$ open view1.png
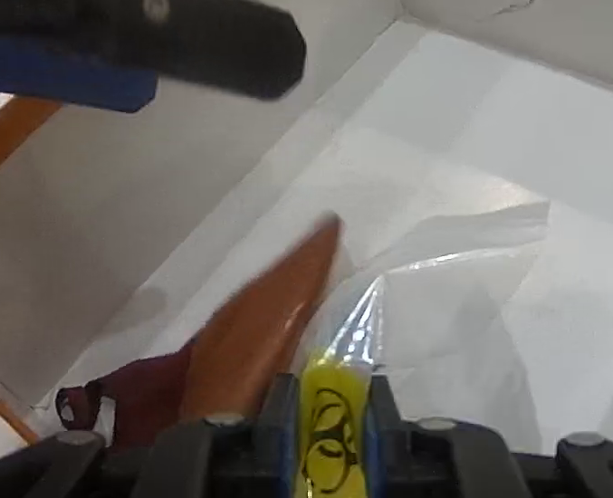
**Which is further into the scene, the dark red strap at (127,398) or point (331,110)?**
point (331,110)

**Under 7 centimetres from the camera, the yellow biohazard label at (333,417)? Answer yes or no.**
no

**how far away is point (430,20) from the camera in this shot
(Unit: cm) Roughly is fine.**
~35 centimetres

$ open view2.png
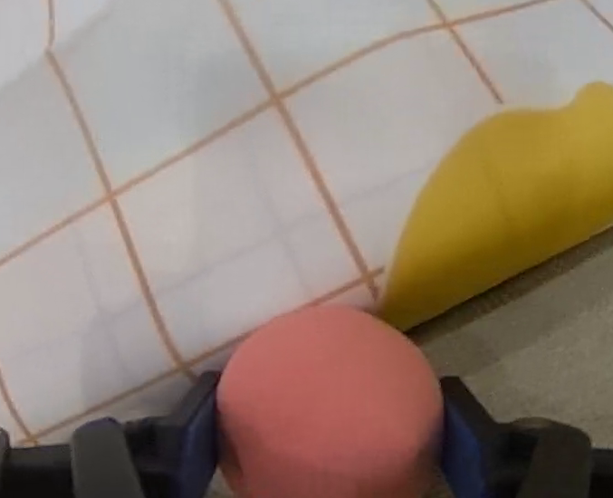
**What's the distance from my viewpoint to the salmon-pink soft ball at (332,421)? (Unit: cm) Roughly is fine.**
~11 centimetres

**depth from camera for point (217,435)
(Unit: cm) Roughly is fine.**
~12 centimetres

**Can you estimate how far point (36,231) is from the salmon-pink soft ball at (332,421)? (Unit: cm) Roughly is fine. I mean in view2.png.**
~10 centimetres

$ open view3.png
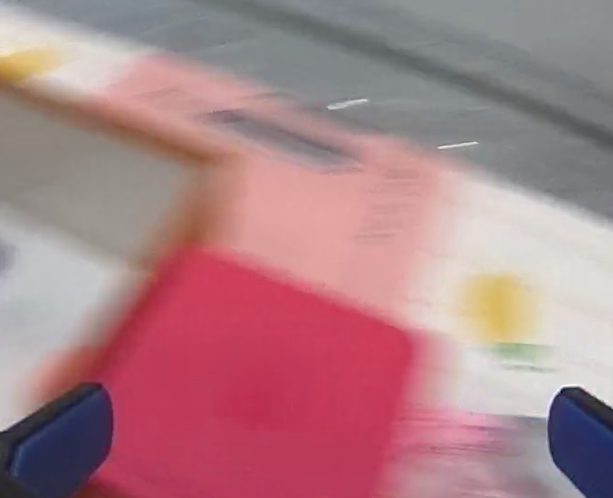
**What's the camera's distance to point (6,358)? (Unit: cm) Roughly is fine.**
~35 centimetres

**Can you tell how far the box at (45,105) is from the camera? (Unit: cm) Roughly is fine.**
~35 centimetres

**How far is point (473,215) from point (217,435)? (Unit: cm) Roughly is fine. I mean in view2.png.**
~7 centimetres

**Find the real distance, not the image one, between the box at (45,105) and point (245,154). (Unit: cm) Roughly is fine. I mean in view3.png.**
~18 centimetres

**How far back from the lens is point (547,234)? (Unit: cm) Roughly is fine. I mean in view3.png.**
~50 centimetres

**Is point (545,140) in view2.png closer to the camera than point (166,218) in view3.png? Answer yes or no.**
yes

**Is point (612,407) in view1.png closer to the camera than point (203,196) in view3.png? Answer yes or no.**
yes

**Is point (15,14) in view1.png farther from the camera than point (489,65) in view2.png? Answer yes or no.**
no

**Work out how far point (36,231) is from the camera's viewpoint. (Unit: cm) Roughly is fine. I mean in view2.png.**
~17 centimetres

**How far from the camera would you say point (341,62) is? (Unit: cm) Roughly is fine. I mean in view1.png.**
~34 centimetres

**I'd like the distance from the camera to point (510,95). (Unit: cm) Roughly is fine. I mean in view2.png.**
~15 centimetres

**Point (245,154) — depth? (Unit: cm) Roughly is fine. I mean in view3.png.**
~50 centimetres

